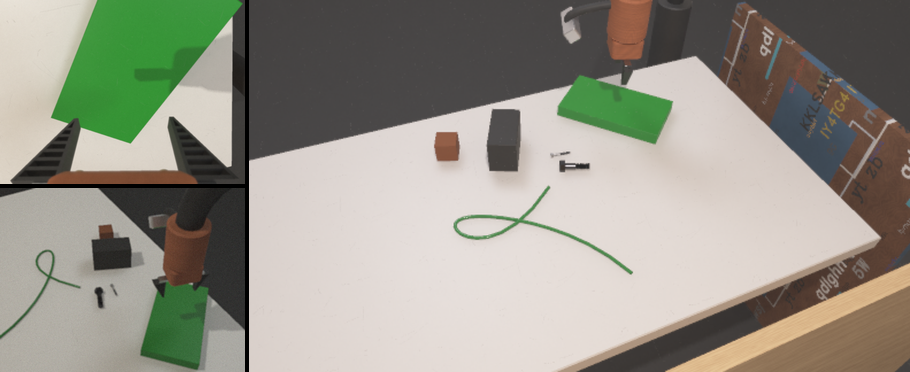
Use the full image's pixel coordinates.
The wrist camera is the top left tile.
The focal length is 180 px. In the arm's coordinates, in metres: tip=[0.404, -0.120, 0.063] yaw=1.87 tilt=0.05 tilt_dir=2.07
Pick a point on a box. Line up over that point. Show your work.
Box: at (136, 60)
Spot straight below the gripper: (120, 70)
Error right in the image ≈ 0.017 m
Error up in the image ≈ 0.011 m
Image right, in the arm's axes = (cos(yaw), sin(yaw)) = (cos(1.87), sin(1.87)) = (-0.295, 0.956)
Image up, in the arm's axes = (-sin(yaw), cos(yaw)) = (-0.956, -0.295)
Move = error right × image right + error up × image up = 0.017 × (-0.295, 0.956) + 0.011 × (-0.956, -0.295) = (-0.016, 0.013) m
Goal = tip + move = (0.404, -0.120) + (-0.016, 0.013) = (0.388, -0.107) m
Length of the move = √((-0.016)² + 0.013²) = 0.021 m
Lined up before moving (within 0.02 m)? 0.021 ≥ 0.02, so no
